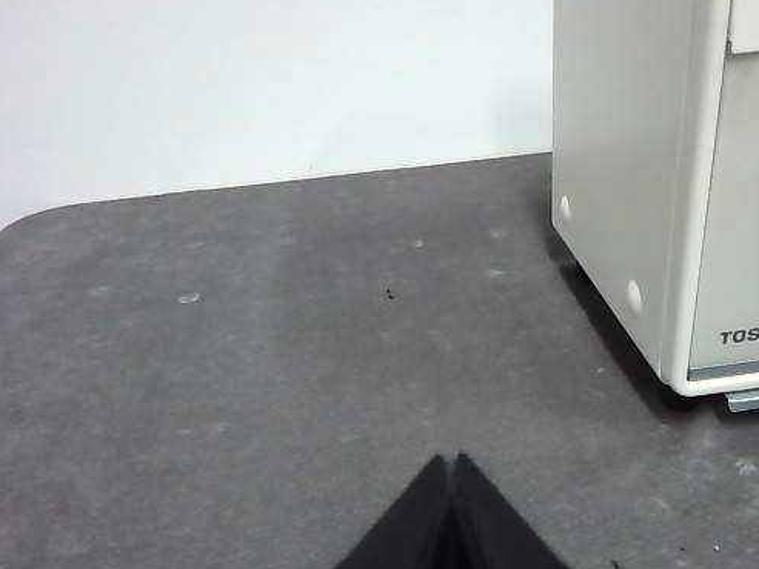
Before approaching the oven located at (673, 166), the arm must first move 8.8 centimeters to the right and 2.4 centimeters up.
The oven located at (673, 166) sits 28.2 centimeters from the camera.
